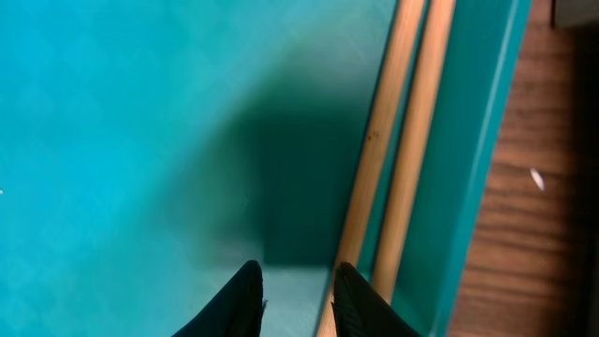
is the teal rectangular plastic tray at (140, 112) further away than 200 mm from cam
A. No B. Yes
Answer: A
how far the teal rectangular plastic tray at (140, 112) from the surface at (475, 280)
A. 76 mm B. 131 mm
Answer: B
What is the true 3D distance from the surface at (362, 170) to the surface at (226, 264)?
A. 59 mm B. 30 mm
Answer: A
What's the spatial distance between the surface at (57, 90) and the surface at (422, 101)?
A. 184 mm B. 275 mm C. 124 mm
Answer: C
